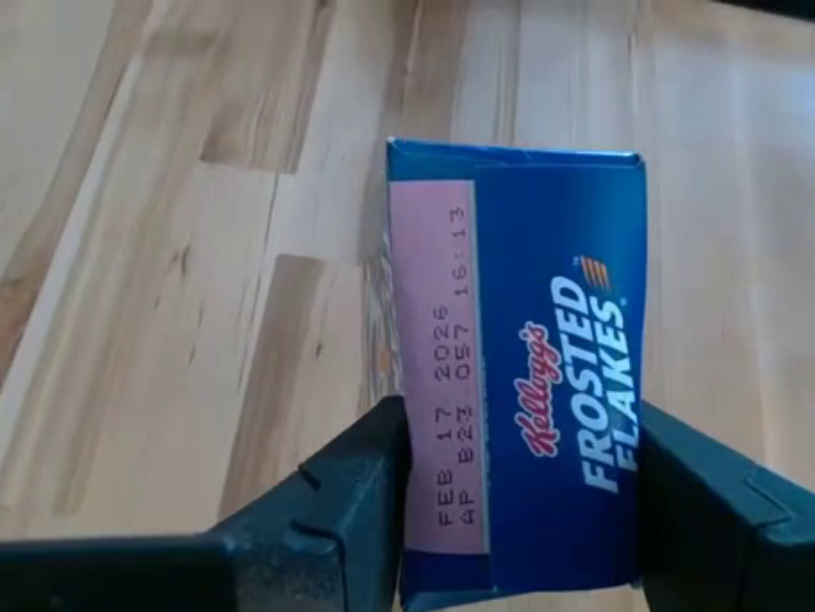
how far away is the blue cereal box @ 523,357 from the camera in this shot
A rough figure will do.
0.09m

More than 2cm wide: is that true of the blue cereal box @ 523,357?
Yes

